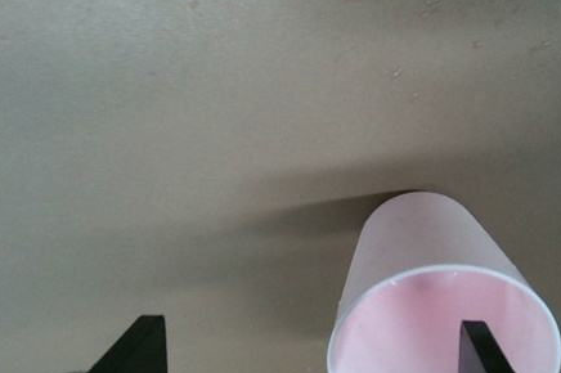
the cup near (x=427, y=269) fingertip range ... 4.7 cm
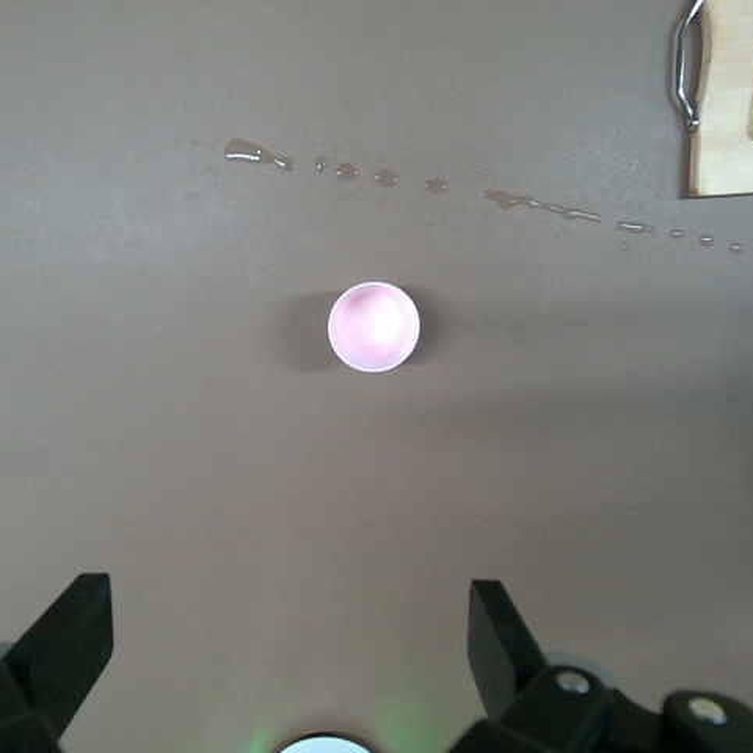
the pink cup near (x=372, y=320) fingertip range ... 44.6 cm
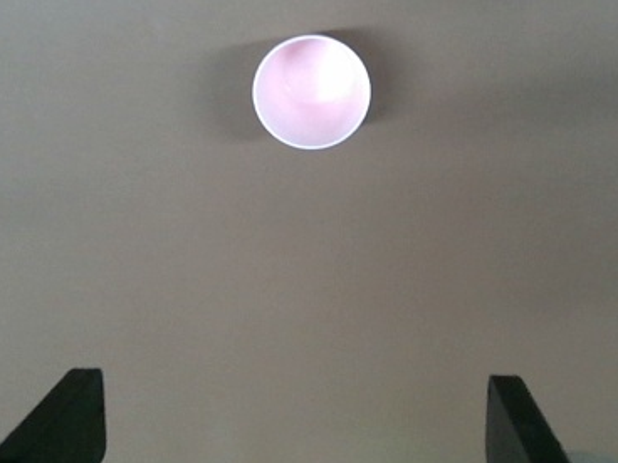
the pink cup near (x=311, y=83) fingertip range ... 36.1 cm
